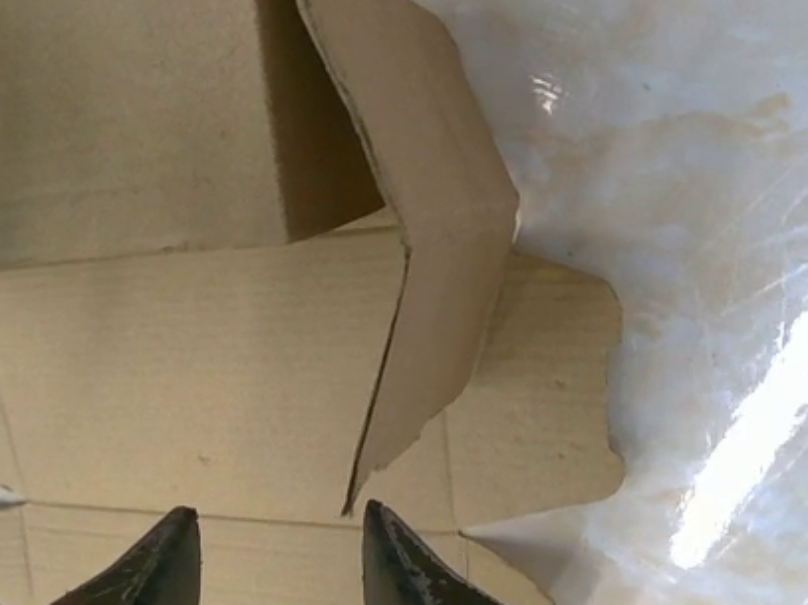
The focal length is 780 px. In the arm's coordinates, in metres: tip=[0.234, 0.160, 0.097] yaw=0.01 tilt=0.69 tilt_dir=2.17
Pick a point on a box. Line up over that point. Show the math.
Box: pixel (139, 131)
Where the gripper would land: (411, 402)
Gap right in the image: about -0.027 m
Gap up in the image: about 0.070 m
Image right, in the arm's axes = (cos(yaw), sin(yaw)) = (cos(0.01), sin(0.01)) = (1.000, 0.010)
Image up, in the arm's axes = (-sin(yaw), cos(yaw)) = (-0.010, 1.000)
Move = gap right * image right + gap up * image up = -0.027 * (1.000, 0.010) + 0.070 * (-0.010, 1.000) = (-0.028, 0.070) m
Goal = tip + move = (0.234, 0.160) + (-0.028, 0.070) = (0.206, 0.230) m
Distance to move = sqrt((-0.028)^2 + 0.070^2) = 0.075 m
Lined up to begin with (within 0.02 m)? 0.075 >= 0.02, so no
